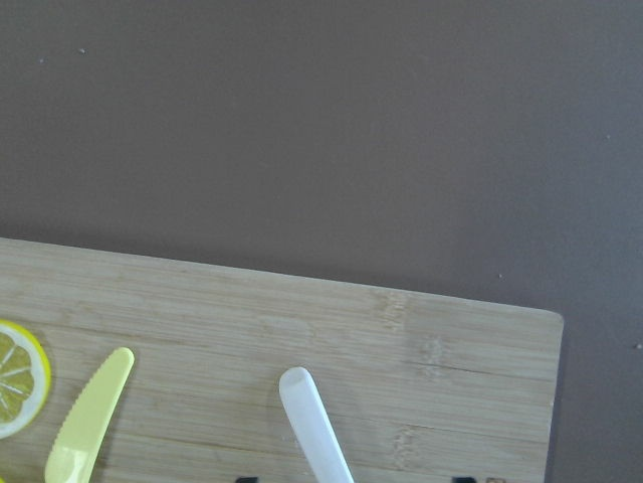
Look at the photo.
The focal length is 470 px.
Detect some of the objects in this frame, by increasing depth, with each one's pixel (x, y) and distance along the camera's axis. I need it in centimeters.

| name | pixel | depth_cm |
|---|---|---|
| yellow plastic knife | [72, 456] | 21.9 |
| yellow lemon slice | [24, 364] | 22.1 |
| wooden cutting board | [414, 387] | 22.9 |

